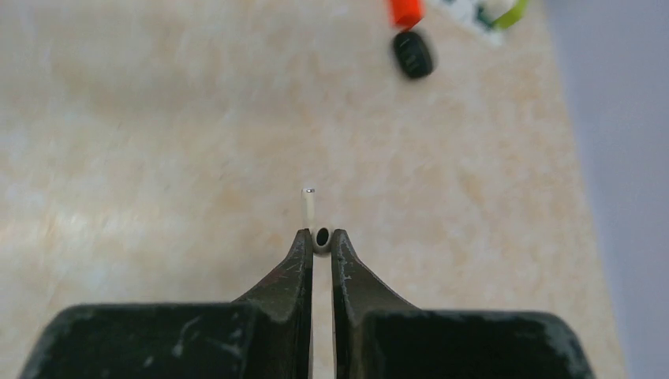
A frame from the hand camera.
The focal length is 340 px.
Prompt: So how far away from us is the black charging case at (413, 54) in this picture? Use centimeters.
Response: That's 35.7cm.

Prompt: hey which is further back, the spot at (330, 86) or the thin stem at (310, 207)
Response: The spot at (330, 86), it's more distant.

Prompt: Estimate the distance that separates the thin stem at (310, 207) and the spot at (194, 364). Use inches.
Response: Close to 9.3in.

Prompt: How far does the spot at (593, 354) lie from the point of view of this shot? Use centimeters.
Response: I'd estimate 45.8cm.

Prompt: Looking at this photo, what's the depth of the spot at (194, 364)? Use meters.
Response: Approximately 0.031m.

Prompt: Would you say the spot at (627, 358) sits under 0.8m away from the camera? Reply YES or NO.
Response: YES.

